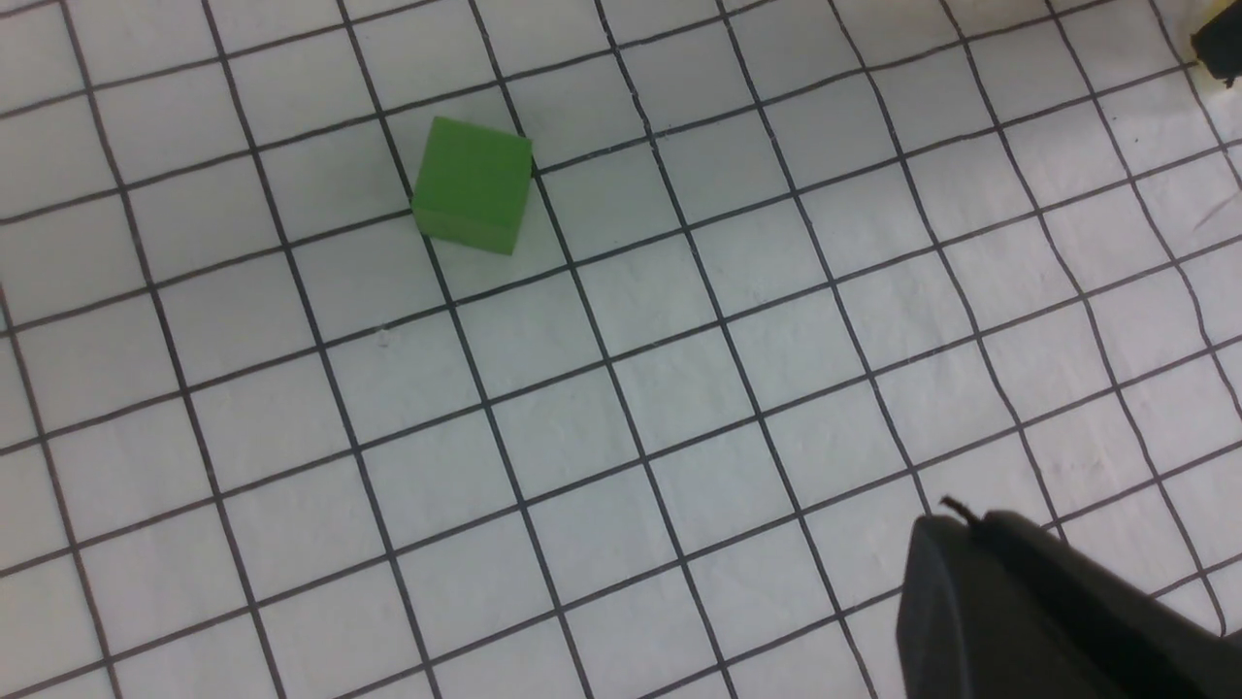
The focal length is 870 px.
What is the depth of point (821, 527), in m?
0.34
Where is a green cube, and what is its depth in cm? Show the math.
Pixel: (468, 202)
Edges: (458, 242), (487, 128)
Apparent size = √((487 - 458)² + (242 - 128)²) = 118 px
Actual size ≈ 4.4 cm
Depth = focal length × actual size / apparent size = 870 × 4.4 / 118 = 32.4 cm
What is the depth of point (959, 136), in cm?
37.8
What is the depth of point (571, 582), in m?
0.32
